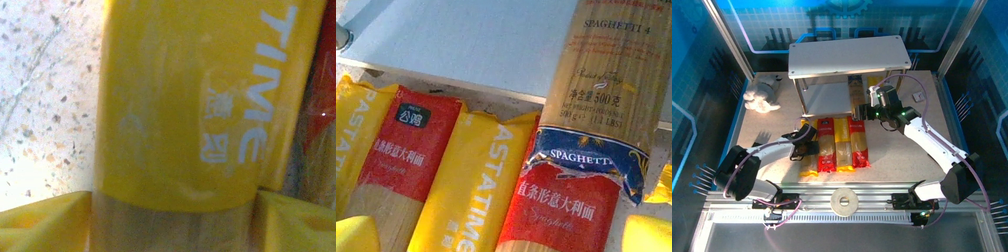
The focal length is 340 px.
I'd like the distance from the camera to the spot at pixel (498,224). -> 288 mm
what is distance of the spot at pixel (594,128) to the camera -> 219 mm
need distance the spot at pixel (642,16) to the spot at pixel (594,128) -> 89 mm
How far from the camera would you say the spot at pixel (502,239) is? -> 280 mm
